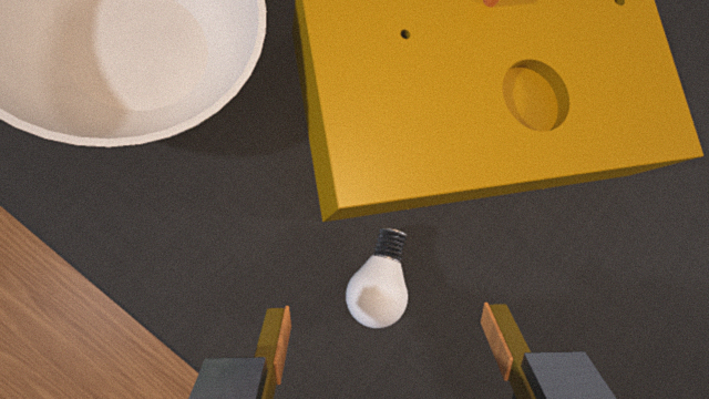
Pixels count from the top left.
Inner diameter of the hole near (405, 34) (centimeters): 0.5 centimetres
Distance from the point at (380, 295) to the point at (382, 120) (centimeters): 7.4 centimetres
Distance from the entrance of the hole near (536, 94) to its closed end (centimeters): 0.8 centimetres
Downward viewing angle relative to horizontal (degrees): 73 degrees
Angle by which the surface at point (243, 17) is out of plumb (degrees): 32 degrees
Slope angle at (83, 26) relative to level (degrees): 0 degrees
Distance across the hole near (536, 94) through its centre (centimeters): 3.6 centimetres
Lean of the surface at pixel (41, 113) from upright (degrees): 32 degrees
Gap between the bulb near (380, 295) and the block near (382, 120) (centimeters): 0.8 centimetres
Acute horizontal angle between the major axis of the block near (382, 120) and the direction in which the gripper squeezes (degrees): 9 degrees
